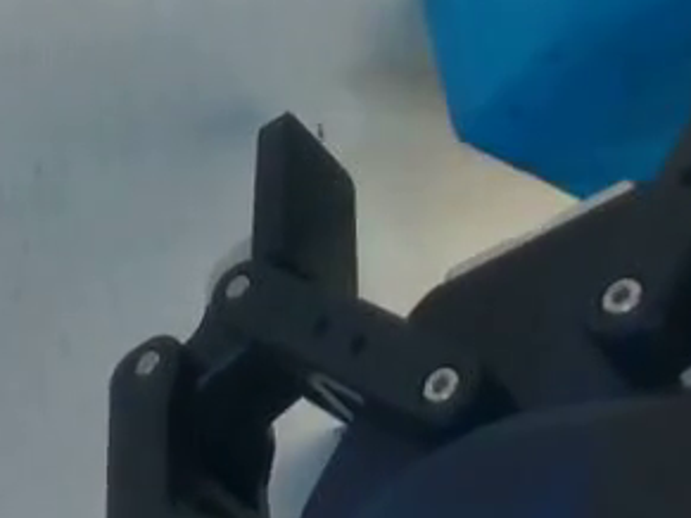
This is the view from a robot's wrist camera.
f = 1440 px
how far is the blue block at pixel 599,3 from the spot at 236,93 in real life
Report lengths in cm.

9.4

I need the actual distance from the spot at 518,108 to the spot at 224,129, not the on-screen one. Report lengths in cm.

8.2

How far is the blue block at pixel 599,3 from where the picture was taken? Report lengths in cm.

21.3

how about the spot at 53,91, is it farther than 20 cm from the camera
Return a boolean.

True

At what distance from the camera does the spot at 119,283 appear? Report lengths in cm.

31.8

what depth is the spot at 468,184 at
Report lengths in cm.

30.7

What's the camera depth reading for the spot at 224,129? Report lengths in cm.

29.1

